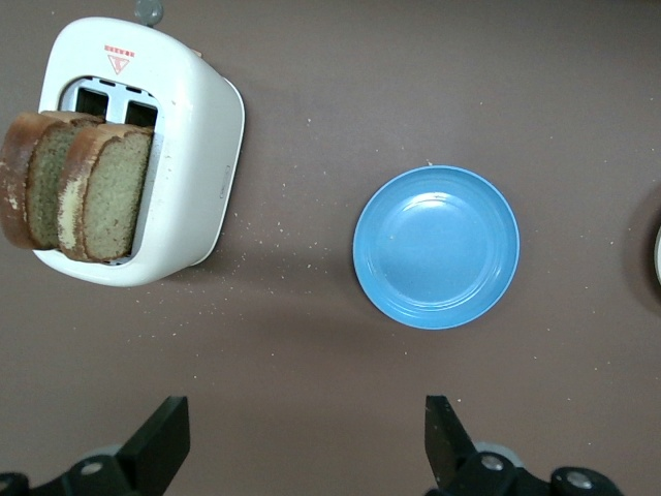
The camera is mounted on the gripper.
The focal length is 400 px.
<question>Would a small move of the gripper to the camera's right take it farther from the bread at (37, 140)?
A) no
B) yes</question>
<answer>B</answer>
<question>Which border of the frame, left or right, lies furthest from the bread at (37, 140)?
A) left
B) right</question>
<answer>B</answer>
